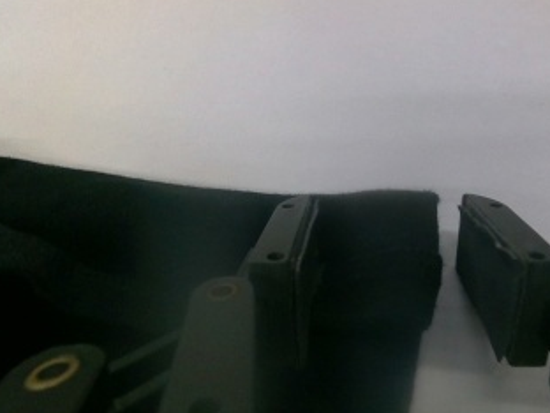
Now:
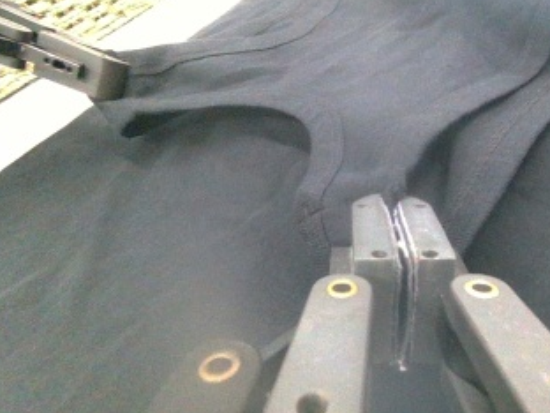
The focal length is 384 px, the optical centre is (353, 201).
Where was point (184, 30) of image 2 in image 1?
out of view
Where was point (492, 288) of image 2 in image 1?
on the gripper
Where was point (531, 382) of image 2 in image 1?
on the gripper
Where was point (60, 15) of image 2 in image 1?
out of view
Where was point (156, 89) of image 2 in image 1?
out of view
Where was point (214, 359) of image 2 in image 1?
on the gripper
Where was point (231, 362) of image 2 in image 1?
on the gripper
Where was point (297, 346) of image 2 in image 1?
on the gripper
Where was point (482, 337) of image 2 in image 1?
on the gripper
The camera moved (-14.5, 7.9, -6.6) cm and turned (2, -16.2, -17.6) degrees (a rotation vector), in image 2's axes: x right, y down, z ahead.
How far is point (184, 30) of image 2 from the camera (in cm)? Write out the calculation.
In image 1: out of view, so can't triangulate
Depth ≈ 33.3 cm
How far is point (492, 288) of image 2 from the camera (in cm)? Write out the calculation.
In image 1: it moves with the camera, so can't triangulate
Depth ≈ 7.0 cm
